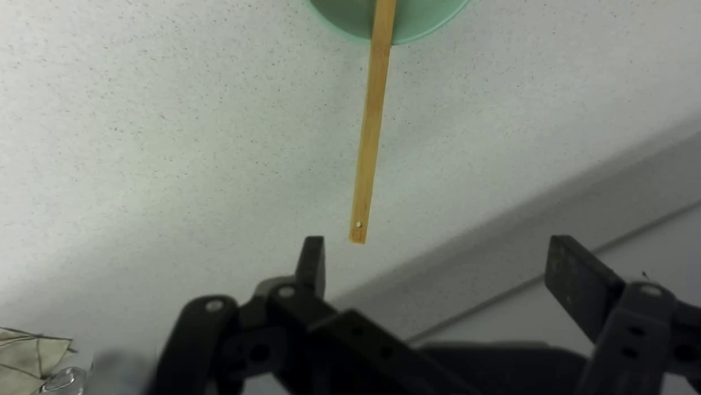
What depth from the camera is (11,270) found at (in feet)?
1.730

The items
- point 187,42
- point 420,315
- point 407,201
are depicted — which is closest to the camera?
point 187,42

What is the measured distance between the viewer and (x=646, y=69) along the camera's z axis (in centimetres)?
53.1

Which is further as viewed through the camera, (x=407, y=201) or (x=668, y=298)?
(x=407, y=201)

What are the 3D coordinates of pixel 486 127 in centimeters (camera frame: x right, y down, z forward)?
(17.8, -9.2, 54.0)

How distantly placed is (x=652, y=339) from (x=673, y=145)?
0.709 meters

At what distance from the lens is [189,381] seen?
3.31 inches

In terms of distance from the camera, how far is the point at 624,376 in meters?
0.077

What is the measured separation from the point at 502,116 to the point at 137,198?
0.466 m

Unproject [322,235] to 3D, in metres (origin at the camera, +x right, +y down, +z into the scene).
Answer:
(-0.041, 0.055, 0.607)

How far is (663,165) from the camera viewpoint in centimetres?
64.4

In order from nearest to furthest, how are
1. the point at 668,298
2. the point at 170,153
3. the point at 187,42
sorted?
the point at 668,298, the point at 187,42, the point at 170,153

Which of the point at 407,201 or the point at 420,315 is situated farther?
the point at 420,315

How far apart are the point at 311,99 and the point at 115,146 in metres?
0.219

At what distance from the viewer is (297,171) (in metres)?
0.524

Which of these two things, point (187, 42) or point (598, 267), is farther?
point (187, 42)

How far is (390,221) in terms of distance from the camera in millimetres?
618

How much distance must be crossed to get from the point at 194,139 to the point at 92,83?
10.7cm

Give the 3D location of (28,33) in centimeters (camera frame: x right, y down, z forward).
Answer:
(-28.4, -14.5, 36.8)

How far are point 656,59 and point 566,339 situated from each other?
0.380 metres

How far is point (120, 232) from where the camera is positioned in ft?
1.723

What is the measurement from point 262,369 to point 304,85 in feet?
1.231

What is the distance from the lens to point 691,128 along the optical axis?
62.0cm
